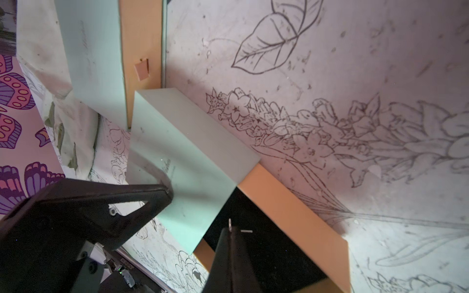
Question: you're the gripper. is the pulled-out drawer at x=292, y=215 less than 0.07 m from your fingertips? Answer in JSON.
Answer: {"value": true}

